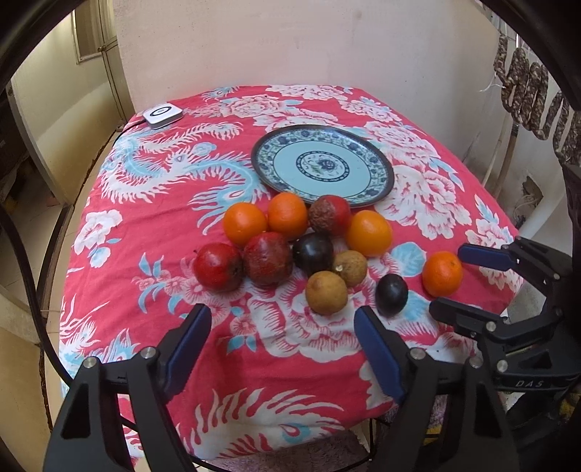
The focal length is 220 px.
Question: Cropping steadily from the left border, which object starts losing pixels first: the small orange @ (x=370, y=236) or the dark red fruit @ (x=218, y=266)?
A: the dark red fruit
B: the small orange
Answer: A

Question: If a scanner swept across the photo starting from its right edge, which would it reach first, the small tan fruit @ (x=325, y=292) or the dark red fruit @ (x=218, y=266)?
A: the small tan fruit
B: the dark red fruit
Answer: A

